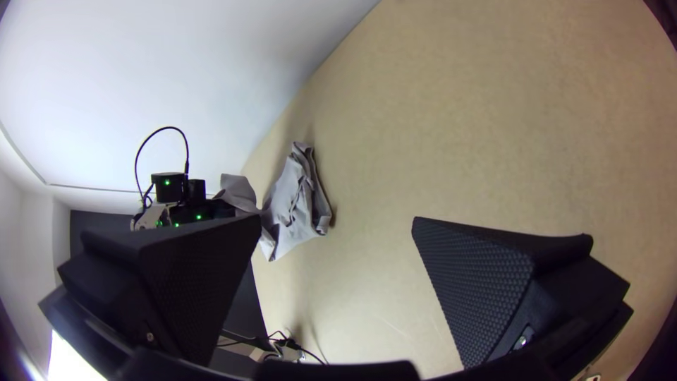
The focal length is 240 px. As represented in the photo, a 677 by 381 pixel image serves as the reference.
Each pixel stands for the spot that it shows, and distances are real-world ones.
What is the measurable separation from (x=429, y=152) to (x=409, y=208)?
0.08 meters

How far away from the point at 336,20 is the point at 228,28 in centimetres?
21.9

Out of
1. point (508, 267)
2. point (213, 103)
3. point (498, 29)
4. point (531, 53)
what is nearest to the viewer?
point (508, 267)

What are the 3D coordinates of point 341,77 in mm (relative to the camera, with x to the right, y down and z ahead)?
(9, -163, 454)

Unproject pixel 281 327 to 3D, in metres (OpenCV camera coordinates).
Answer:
(-0.184, 0.544, 0.643)

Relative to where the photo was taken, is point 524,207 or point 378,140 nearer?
point 524,207

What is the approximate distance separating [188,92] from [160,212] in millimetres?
313

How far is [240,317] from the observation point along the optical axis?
4.732 ft

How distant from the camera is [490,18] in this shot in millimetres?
217

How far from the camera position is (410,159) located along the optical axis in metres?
0.32

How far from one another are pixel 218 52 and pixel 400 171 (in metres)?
0.43

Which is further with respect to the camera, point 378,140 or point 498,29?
point 378,140

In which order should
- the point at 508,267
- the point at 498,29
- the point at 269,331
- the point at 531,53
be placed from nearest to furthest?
the point at 508,267 → the point at 531,53 → the point at 498,29 → the point at 269,331

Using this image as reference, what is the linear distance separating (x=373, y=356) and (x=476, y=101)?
17.66 inches

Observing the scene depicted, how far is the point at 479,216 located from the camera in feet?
0.77

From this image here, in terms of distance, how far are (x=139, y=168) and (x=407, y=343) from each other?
107.0 centimetres

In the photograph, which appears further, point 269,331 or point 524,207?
point 269,331

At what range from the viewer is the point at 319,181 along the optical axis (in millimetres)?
492

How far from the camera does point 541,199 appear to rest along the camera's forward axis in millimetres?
178

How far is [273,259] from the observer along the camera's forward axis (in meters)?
0.66

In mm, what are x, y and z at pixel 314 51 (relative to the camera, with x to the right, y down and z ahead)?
(-50, -248, 506)

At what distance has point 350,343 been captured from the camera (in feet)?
1.26

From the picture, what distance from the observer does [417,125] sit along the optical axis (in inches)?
12.37
